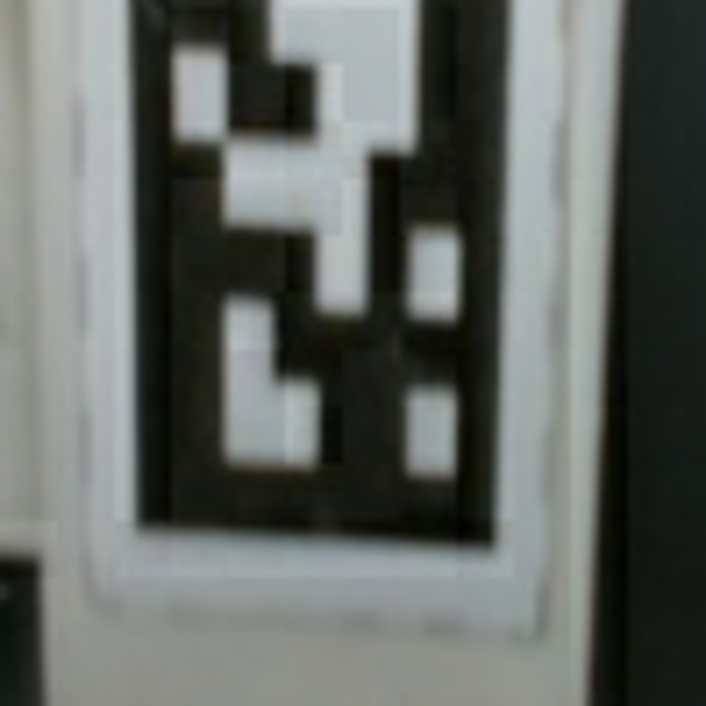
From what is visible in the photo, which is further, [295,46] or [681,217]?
[681,217]

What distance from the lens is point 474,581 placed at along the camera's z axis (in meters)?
0.063

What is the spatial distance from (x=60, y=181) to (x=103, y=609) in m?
0.014

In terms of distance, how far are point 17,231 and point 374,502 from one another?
0.025m

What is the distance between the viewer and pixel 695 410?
0.298 ft

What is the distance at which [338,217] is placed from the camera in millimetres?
61

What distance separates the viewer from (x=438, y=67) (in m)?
0.060

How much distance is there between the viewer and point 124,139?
61mm

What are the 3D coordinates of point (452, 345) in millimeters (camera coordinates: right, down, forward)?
(5, 0, 61)

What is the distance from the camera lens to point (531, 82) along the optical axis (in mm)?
59

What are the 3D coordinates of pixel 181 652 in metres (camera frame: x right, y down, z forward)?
(-0.010, 0.010, 0.065)

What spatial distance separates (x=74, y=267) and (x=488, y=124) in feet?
0.075

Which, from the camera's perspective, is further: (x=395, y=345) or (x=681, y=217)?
(x=681, y=217)

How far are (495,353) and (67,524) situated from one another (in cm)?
2.5

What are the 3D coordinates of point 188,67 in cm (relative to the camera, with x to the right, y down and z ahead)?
(-0.9, -0.9, 6.1)

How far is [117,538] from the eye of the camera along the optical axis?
0.064 m

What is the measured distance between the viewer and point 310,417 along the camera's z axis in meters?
0.063

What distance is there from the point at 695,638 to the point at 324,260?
0.155 feet

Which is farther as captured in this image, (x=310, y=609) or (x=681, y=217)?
(x=681, y=217)

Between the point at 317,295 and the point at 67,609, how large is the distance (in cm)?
1.8

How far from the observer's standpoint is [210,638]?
65 mm
